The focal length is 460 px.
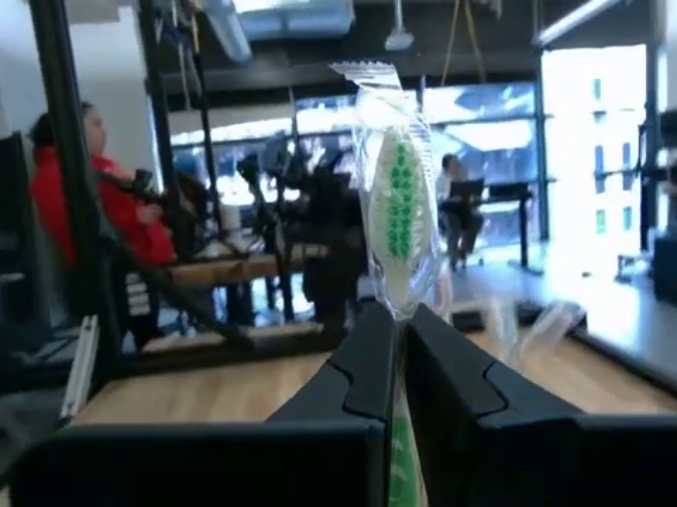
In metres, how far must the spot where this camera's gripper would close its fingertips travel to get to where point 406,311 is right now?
0.012

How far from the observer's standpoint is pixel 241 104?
427.2 cm

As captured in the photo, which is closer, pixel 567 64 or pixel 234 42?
pixel 234 42

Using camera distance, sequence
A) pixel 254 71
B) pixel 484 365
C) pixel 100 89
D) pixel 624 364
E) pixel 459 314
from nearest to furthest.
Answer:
pixel 484 365
pixel 624 364
pixel 459 314
pixel 100 89
pixel 254 71

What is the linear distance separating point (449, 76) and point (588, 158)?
1661mm

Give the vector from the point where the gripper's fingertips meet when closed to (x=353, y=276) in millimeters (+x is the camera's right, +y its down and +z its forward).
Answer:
(8, 19, 617)

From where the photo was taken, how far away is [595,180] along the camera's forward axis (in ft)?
14.928

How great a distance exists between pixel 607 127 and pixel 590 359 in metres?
4.768

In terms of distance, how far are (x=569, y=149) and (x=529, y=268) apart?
4.434ft

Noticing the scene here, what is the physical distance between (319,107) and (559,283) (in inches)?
103.94

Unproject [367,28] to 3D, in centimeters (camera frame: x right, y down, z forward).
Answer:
(27.1, -208.2, 420.9)

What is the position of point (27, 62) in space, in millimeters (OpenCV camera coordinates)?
(-2197, -1353, 3323)

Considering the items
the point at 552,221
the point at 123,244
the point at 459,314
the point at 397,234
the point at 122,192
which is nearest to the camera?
the point at 397,234

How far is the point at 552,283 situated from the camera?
3694 mm

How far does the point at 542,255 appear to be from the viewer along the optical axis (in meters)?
4.446

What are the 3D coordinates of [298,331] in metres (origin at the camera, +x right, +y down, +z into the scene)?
(-0.069, 0.136, 0.809)

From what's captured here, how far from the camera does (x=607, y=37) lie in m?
4.311

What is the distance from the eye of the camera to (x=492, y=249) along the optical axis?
4.509 metres

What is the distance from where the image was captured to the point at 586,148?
4.520 m

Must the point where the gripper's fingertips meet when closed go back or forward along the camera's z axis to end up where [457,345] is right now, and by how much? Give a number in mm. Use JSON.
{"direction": "back", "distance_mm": 29}

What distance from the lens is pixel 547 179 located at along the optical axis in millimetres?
4564

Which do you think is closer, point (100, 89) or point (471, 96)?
point (100, 89)

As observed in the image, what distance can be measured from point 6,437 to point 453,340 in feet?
2.295

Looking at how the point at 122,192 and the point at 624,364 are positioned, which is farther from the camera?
the point at 122,192

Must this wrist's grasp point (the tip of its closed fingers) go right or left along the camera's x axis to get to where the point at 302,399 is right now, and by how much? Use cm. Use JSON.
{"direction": "left", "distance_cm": 2.1}

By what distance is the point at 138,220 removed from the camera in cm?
190.6

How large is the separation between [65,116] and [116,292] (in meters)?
0.270
